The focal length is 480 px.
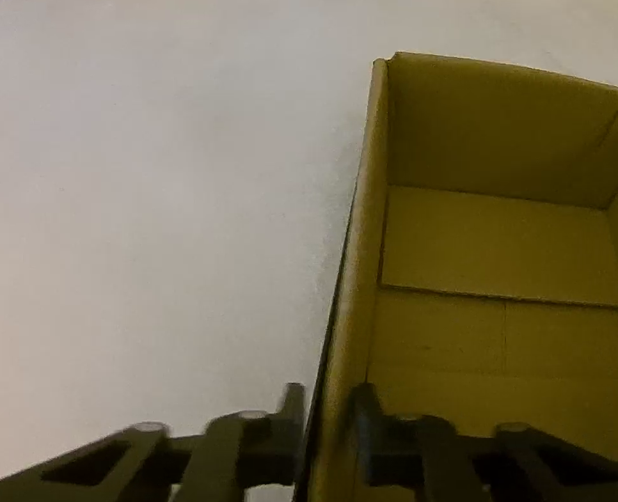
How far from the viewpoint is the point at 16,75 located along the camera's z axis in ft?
1.498

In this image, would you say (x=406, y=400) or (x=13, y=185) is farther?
(x=13, y=185)

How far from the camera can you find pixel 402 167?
257 millimetres

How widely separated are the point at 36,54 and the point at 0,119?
122 millimetres

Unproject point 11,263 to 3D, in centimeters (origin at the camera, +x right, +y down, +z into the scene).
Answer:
(-22.0, 0.6, 30.2)

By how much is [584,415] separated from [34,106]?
1.698ft

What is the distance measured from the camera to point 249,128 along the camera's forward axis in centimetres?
33.9

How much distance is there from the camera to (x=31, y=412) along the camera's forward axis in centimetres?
24.0

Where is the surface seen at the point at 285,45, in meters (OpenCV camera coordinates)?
(-0.022, -0.183, 0.396)

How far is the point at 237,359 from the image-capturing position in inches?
9.61

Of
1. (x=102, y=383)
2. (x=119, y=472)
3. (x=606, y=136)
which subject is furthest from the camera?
(x=102, y=383)

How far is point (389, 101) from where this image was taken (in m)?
0.221

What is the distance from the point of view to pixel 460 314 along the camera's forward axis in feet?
0.757

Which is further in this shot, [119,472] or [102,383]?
[102,383]

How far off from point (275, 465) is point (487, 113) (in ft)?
0.640

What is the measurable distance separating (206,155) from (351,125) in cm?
10.5

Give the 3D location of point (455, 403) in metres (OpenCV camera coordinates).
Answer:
(0.068, 0.070, 0.204)

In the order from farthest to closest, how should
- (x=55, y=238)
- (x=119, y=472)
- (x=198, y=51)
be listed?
1. (x=198, y=51)
2. (x=55, y=238)
3. (x=119, y=472)

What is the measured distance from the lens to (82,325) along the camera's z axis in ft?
0.874

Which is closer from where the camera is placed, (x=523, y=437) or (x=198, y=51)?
(x=523, y=437)

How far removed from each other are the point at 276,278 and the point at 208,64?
232 mm

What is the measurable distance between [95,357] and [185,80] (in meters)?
0.246

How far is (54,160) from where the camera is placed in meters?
0.355
